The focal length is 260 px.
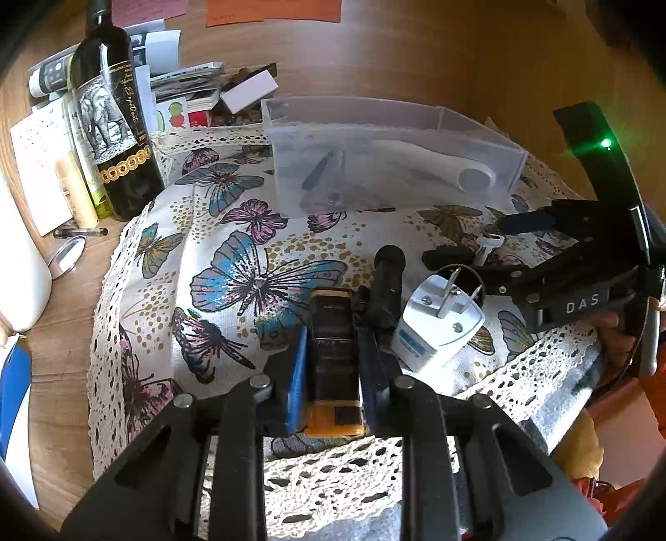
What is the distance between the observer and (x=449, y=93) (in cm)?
40.3

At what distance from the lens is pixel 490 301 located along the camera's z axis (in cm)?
14.5

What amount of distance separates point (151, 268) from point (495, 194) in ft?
1.078

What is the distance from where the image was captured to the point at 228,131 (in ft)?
0.854

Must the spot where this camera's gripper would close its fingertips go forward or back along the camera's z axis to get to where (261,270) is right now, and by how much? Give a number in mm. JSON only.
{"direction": "forward", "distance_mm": 24}

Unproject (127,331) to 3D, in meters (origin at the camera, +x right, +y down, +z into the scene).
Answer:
(-0.121, 0.037, 0.111)

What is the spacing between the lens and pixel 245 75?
240 mm

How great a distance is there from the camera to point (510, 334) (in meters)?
0.128

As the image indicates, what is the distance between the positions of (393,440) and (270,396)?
5.8cm

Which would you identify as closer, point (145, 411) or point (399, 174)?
point (145, 411)

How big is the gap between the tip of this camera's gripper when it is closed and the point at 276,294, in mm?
40

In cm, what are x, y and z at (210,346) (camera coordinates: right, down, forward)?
(-6.1, 3.9, 11.4)

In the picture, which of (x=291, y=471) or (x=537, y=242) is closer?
(x=291, y=471)

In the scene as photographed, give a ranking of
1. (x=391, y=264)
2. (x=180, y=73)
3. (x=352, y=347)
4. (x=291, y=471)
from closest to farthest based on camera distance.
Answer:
(x=291, y=471), (x=352, y=347), (x=391, y=264), (x=180, y=73)

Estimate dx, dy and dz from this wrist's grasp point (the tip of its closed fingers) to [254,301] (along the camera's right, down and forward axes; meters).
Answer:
(-0.044, -0.016, 0.007)

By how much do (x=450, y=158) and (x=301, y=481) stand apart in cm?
23.3

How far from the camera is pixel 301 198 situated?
0.601ft

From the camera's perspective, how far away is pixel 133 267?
5.82 inches

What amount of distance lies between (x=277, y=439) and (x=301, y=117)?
13.01 inches

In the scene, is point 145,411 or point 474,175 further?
point 474,175

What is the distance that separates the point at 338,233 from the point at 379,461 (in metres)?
0.145

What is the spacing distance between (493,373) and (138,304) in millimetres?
209

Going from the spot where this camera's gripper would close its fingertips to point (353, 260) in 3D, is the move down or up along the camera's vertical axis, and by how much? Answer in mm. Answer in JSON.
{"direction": "up", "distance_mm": 40}

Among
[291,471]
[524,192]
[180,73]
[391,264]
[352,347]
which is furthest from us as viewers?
[524,192]

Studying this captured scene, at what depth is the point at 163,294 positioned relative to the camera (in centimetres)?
12.8

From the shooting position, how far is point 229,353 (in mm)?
114

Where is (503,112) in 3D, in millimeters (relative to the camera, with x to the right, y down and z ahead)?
(335, -310, 350)
